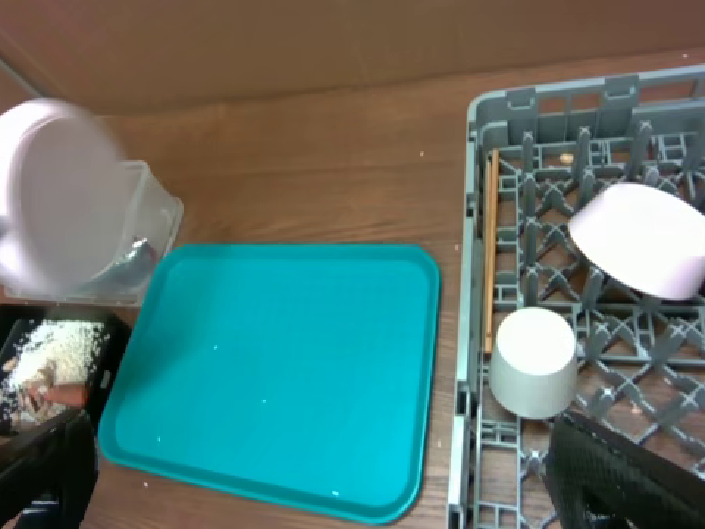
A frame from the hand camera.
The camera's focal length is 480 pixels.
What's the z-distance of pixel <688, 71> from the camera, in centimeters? 48 cm
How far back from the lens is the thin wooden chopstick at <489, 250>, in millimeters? 536 mm
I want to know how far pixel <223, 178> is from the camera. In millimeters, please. 756 mm
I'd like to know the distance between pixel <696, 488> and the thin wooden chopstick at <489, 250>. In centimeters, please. 48 cm
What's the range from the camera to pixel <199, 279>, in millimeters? 668 mm
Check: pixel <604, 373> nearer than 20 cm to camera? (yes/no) no
